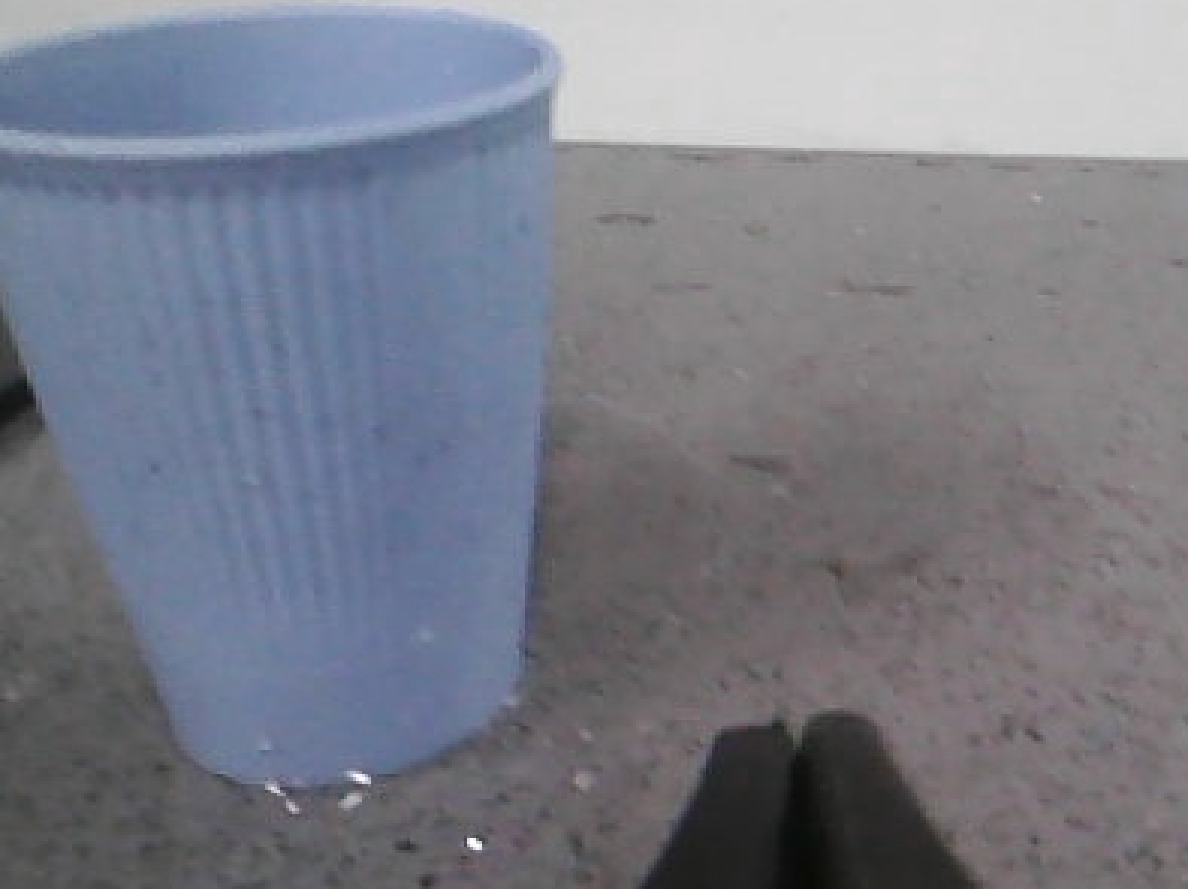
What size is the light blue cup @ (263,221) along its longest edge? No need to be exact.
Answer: 12 cm
